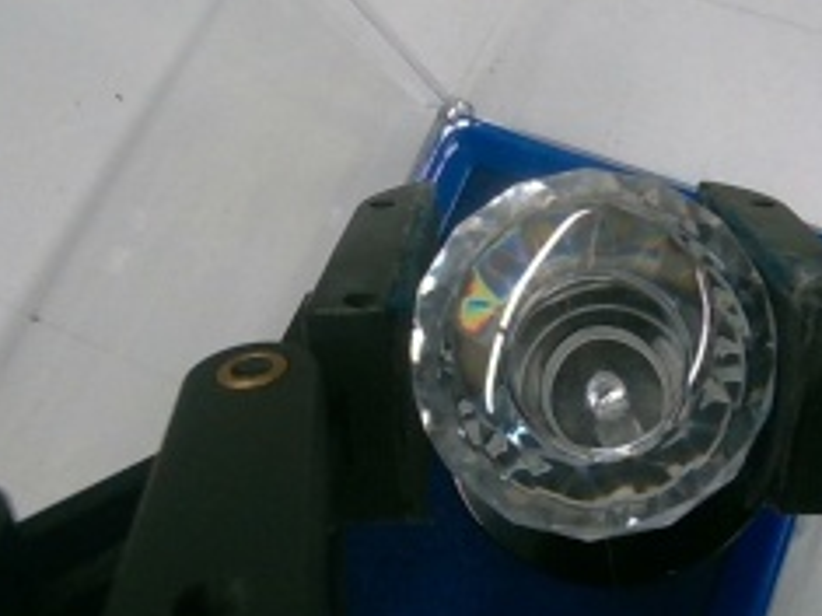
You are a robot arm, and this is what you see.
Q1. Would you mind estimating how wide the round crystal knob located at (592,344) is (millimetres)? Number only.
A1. 41

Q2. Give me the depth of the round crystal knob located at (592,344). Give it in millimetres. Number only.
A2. 88

